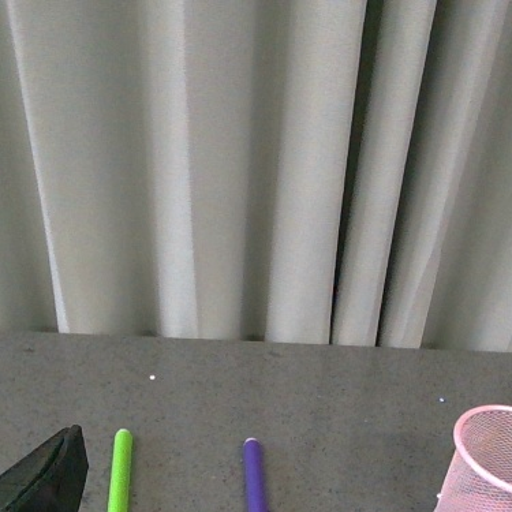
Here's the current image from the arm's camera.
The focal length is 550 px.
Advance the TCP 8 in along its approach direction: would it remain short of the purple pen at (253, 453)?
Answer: Yes
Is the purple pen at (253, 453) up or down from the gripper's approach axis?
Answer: Down
